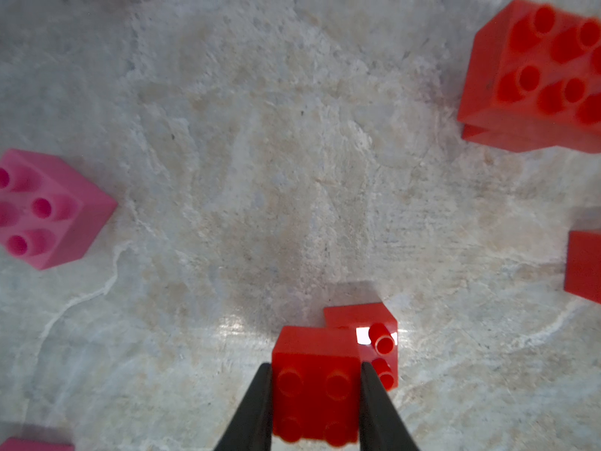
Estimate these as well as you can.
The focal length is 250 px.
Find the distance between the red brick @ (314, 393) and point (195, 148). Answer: 10.6 cm
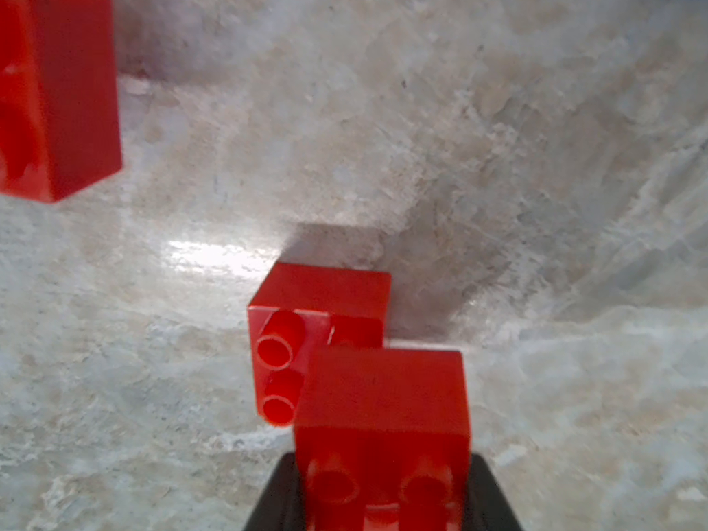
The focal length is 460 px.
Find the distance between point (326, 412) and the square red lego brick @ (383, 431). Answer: 1.1 cm
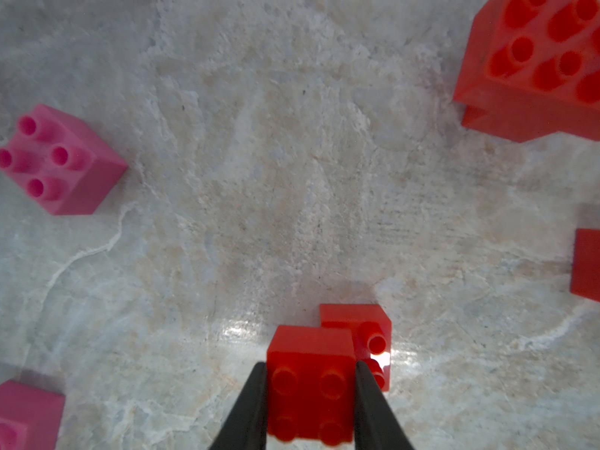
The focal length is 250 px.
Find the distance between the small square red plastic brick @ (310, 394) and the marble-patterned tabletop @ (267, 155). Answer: 9.7 cm
